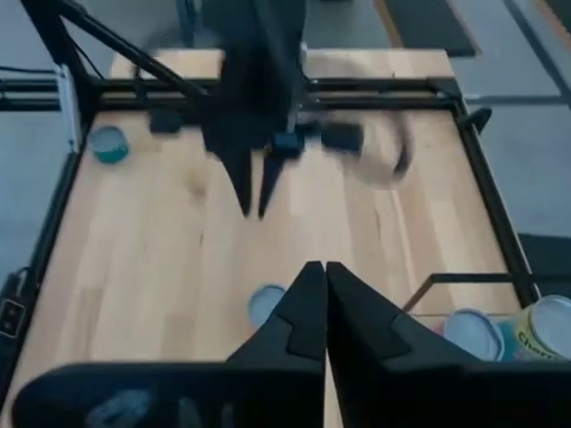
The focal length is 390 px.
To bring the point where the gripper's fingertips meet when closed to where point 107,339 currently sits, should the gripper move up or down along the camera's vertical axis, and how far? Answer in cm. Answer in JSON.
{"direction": "down", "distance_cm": 15.7}

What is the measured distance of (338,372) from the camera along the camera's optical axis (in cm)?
8.5

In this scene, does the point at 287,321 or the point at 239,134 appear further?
the point at 239,134

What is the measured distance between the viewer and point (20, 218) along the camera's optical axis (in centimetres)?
158.0

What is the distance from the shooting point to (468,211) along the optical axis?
25.98 inches

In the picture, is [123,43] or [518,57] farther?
[518,57]

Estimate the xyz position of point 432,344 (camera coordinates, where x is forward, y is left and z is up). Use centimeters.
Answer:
(6.1, -2.3, -2.1)

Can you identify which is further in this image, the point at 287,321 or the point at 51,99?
the point at 51,99

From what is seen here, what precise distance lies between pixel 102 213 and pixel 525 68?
2.428 m

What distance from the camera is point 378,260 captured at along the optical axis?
60.7cm

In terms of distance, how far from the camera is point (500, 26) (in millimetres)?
2399

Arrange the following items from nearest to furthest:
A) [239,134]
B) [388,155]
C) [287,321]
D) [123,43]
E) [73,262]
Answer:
[287,321], [239,134], [73,262], [123,43], [388,155]

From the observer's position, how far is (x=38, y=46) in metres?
2.141

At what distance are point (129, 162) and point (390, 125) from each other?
19.84 inches

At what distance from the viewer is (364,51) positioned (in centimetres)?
87.3

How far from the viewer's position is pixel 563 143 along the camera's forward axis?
188.3 centimetres

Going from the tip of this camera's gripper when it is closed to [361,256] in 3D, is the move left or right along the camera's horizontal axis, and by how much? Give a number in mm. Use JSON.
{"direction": "right", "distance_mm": 110}

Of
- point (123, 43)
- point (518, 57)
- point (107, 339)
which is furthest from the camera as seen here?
point (518, 57)

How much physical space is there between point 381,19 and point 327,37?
408 mm

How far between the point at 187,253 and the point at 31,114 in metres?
1.787

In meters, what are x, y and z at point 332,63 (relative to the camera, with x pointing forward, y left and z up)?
(0.846, -0.104, 0.331)

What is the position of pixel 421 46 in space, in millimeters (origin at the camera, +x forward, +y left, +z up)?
(2283, -812, 995)

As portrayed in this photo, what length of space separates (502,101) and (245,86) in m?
2.186

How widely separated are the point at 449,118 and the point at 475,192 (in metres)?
0.180

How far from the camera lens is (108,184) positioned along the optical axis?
0.675 meters

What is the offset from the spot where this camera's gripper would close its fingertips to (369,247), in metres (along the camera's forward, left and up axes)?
(0.510, -0.125, -0.036)

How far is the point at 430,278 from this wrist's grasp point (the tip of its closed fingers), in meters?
0.337
